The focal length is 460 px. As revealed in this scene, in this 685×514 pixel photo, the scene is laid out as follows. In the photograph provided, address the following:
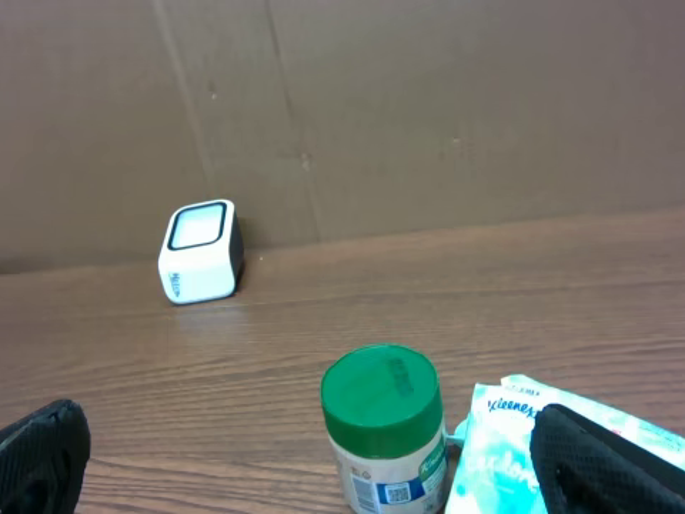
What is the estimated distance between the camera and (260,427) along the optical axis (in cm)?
35.1

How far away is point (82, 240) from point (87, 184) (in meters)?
0.109

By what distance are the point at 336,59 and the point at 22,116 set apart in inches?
19.29

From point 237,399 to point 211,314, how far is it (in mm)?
157

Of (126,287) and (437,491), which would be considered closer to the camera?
(437,491)

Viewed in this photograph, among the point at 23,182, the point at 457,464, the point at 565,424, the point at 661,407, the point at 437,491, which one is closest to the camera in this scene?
the point at 565,424

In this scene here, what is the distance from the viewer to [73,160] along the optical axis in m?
0.682

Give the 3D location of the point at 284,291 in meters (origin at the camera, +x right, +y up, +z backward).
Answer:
(-0.068, -0.041, -0.538)

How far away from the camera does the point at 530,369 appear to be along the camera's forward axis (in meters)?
0.358

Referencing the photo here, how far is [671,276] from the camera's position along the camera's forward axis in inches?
17.08

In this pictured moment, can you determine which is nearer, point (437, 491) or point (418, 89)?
point (437, 491)

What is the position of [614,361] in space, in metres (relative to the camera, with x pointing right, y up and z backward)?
(0.198, -0.077, -0.349)

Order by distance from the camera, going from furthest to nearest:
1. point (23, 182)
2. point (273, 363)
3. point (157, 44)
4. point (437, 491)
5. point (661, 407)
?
point (23, 182), point (157, 44), point (273, 363), point (661, 407), point (437, 491)

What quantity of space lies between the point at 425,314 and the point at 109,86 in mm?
523

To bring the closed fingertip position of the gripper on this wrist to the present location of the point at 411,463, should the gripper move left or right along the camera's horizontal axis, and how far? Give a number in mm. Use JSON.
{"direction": "right", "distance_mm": 41}

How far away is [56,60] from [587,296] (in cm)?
71.2

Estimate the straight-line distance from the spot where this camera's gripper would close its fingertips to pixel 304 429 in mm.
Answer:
265

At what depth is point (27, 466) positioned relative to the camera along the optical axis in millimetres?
73

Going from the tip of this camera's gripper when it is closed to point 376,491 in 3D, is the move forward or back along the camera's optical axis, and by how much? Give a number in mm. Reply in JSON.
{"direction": "forward", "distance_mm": 147}

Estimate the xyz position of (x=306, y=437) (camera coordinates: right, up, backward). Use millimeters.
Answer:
(-27, -131, -334)

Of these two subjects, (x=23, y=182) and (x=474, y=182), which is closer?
(x=474, y=182)

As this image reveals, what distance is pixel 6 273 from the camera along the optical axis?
2.719 ft

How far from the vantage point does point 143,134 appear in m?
0.640

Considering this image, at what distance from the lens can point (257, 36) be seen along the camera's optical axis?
551mm

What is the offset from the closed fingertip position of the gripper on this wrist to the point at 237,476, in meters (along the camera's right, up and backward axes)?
(-0.066, -0.116, -0.219)

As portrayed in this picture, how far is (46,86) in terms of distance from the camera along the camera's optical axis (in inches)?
24.94

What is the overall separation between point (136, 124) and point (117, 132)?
1.38 inches
